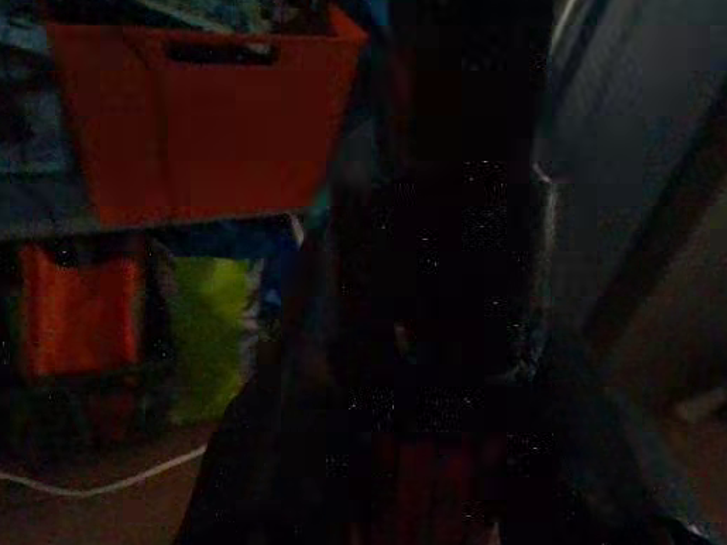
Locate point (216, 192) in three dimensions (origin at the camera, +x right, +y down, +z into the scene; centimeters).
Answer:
(-15.9, -8.6, 63.2)

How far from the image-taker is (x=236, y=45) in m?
0.518

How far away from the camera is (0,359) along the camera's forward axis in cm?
75.2

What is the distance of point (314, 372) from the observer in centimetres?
6.7

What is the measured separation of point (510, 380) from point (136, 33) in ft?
1.666

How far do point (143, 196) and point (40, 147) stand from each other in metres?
0.160

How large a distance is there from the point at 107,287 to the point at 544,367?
2.226ft

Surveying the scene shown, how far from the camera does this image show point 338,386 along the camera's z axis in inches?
2.63

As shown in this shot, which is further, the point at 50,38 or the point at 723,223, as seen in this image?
the point at 723,223

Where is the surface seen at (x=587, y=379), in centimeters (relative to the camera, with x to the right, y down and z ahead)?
(2.6, 1.3, 6.7)

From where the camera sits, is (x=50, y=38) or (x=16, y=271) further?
(x=16, y=271)

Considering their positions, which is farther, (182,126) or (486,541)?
(182,126)

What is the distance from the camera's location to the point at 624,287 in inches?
31.35

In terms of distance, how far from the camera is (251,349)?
2.856ft

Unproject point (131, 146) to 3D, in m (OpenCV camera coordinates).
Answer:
(-0.220, -0.120, 0.553)

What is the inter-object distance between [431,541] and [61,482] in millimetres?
947

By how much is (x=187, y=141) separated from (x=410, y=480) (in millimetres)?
551

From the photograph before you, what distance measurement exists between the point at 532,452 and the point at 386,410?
0.017m

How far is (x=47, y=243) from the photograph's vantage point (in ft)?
2.093

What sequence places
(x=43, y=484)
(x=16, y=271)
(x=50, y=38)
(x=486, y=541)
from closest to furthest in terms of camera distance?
(x=486, y=541) → (x=50, y=38) → (x=16, y=271) → (x=43, y=484)

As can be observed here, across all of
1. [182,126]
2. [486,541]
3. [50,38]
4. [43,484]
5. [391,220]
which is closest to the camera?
[391,220]

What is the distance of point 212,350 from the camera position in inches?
33.13

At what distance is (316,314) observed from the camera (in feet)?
0.233
